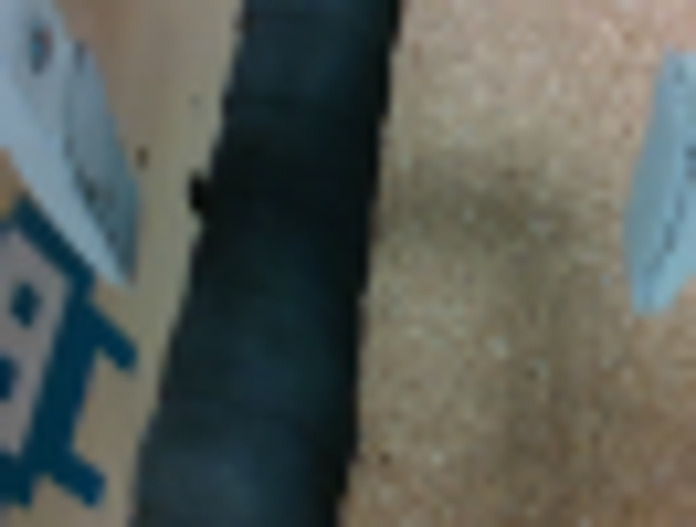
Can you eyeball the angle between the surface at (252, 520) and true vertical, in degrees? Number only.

65

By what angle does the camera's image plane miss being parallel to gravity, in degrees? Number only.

55

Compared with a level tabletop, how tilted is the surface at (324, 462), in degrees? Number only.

73

